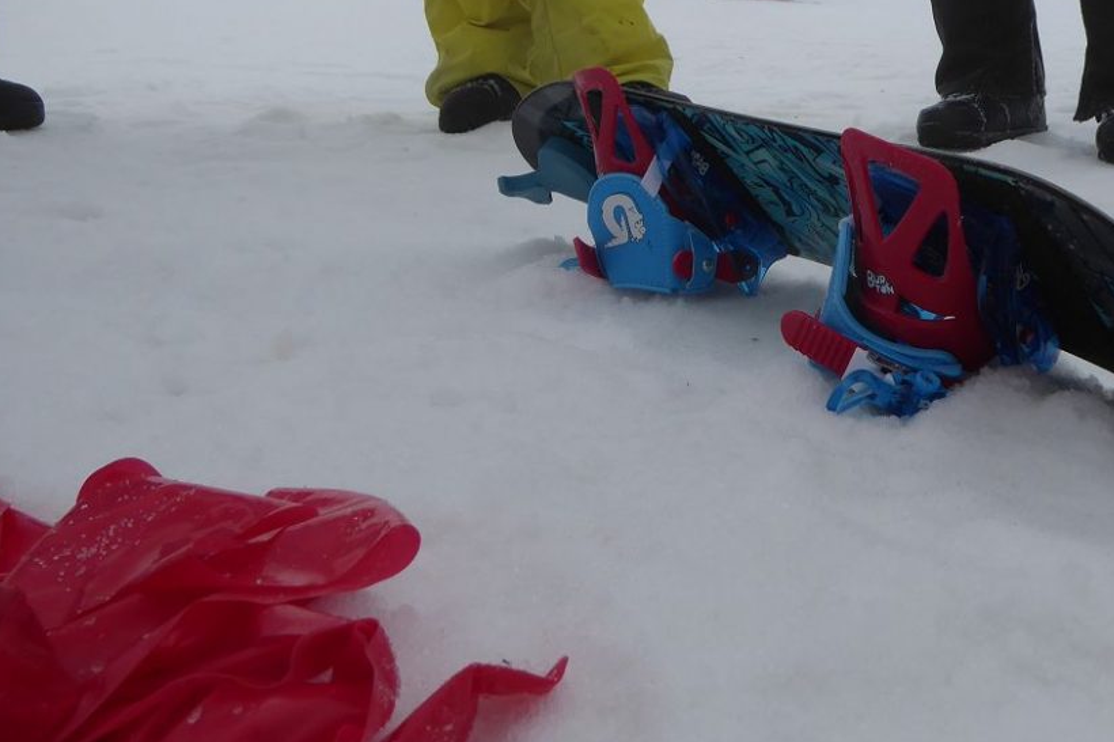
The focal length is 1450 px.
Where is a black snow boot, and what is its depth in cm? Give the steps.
Location: (980, 120)
Endpoints: (917, 128), (1045, 112)
Span in the image = √((1045 - 917)² + (128 - 112)²) = 129 px
Physical span ≈ 25.8 cm
Depth = focal length × physical span / span in the image = 1450 × 25.8 / 129 = 290.0 cm
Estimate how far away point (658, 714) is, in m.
1.217
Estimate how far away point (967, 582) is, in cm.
132.0
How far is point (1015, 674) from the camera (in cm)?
123.5
